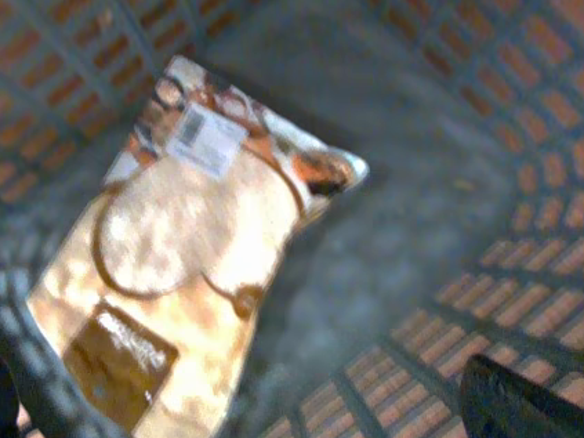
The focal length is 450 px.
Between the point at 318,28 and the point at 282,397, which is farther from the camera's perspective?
the point at 318,28

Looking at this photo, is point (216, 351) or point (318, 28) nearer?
point (216, 351)

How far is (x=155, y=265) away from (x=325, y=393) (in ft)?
0.446

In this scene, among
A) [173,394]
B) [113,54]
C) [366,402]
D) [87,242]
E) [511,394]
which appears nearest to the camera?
[511,394]

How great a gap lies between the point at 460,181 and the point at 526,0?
0.391 feet

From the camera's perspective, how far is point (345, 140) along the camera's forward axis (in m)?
0.321

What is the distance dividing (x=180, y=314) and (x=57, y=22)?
18.1cm

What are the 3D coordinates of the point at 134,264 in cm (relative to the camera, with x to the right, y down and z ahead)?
(-10.8, 3.1, 29.6)

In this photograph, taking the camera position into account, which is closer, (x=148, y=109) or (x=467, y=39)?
(x=467, y=39)

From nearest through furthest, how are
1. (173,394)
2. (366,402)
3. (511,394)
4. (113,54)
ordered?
(511,394) < (366,402) < (113,54) < (173,394)

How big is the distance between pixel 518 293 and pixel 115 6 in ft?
0.827

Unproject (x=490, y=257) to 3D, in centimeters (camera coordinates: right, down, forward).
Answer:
(12.1, 2.4, 28.9)

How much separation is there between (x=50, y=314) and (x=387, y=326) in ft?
0.751

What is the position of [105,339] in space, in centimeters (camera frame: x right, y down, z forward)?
(-12.5, 8.1, 28.8)

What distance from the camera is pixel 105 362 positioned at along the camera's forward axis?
0.937ft

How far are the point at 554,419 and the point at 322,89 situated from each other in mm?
279

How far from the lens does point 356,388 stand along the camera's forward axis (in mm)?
256

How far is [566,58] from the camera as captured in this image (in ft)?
0.757

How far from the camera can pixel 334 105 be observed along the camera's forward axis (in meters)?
0.322

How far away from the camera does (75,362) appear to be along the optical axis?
285mm

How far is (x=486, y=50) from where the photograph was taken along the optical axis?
26.5 centimetres

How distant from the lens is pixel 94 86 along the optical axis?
264 millimetres

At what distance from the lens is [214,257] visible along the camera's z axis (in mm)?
290
